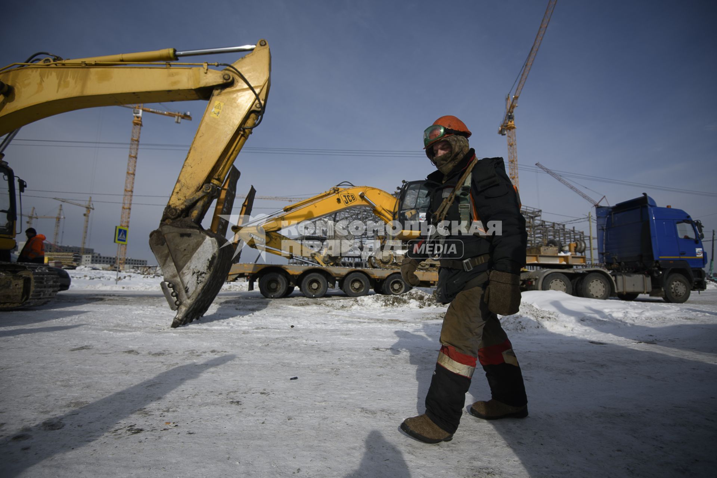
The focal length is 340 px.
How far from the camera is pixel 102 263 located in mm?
49250

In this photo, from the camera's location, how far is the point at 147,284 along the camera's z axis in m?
18.7

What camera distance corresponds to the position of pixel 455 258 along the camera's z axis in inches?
84.7

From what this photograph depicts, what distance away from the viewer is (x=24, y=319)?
5.69m

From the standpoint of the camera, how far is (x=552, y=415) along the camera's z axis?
87.0 inches

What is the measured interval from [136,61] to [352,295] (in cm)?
873

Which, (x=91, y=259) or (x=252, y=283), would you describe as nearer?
(x=252, y=283)

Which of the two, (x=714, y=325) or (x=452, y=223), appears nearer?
(x=452, y=223)

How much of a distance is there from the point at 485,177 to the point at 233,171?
17.9 ft

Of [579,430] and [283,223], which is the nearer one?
[579,430]

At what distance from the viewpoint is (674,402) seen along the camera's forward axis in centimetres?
237

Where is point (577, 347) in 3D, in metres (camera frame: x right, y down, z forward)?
(2.89, 1.43, 4.45)

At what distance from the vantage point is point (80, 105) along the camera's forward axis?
5.92m

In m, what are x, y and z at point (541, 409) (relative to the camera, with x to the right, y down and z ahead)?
(1.26, 1.18, 2.33)

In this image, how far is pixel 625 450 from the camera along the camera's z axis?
67.7 inches

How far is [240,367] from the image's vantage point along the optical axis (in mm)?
3217

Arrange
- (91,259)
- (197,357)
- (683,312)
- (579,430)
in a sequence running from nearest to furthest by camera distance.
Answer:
1. (579,430)
2. (197,357)
3. (683,312)
4. (91,259)

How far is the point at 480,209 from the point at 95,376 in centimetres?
329

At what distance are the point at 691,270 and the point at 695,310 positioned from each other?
4.77 metres

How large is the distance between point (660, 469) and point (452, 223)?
155 centimetres

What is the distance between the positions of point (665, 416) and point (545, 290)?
8.05 m

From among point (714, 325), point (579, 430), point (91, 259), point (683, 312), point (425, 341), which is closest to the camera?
point (579, 430)

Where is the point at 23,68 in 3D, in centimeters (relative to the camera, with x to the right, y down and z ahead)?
(-558, -284, 562)
